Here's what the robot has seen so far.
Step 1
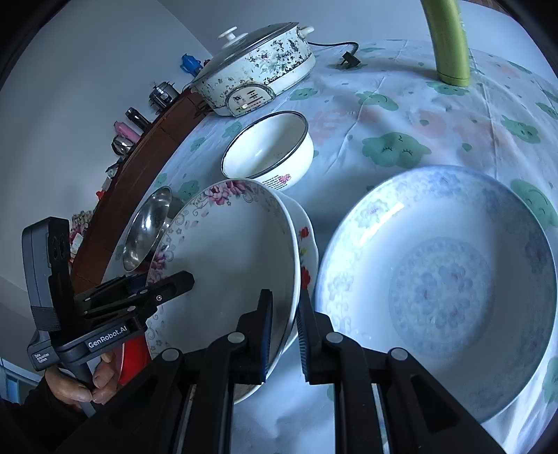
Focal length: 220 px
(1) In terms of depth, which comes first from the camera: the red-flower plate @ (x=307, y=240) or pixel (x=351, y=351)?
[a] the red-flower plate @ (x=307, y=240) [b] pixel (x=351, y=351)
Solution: b
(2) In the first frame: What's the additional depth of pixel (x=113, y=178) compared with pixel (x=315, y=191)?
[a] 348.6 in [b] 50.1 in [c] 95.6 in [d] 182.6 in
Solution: b
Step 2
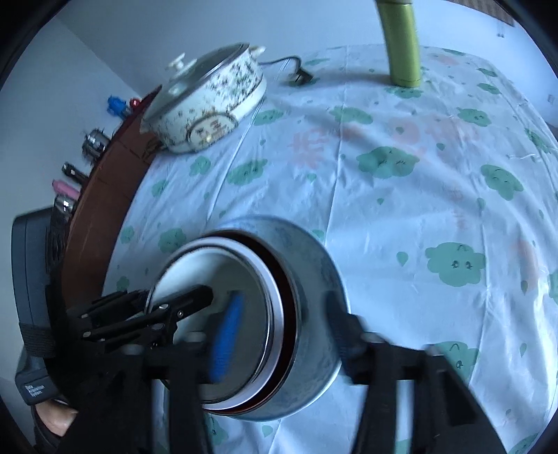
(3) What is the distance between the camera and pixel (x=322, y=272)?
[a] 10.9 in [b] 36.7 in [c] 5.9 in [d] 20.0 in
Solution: c
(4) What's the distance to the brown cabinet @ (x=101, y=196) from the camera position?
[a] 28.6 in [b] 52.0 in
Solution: b
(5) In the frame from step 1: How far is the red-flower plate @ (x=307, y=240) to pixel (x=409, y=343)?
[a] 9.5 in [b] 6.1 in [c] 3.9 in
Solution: c
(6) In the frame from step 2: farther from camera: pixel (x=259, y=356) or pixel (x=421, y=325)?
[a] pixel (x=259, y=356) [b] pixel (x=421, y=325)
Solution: b
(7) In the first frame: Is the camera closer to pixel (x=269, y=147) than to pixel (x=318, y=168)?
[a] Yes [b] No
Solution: b
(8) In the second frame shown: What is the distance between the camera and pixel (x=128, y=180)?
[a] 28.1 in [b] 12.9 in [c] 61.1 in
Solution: c
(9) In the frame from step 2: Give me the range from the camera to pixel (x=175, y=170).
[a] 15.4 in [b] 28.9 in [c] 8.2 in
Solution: a
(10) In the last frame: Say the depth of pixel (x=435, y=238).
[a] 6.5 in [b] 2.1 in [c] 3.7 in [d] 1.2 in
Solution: a
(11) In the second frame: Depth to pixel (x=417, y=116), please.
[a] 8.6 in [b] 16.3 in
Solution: a
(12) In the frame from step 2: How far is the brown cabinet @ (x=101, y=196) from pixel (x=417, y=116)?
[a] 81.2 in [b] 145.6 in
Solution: a
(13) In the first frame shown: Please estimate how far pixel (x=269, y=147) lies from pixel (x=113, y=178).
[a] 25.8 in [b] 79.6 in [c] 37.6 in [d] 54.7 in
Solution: b
